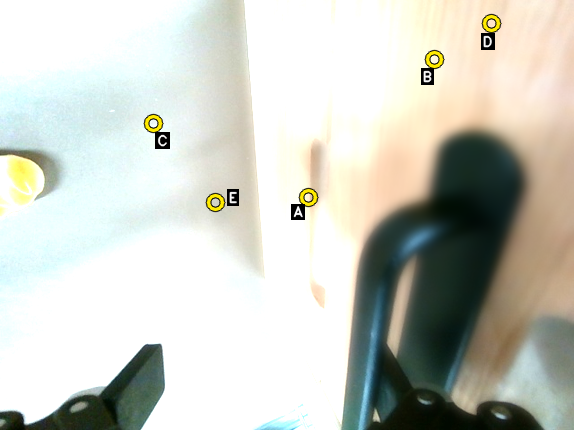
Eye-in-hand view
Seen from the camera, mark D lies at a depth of 0.090m.
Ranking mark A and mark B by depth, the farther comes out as mark A.
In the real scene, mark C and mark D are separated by 0.279m, point to point.
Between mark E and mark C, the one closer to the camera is mark C.
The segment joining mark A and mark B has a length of 0.140m.
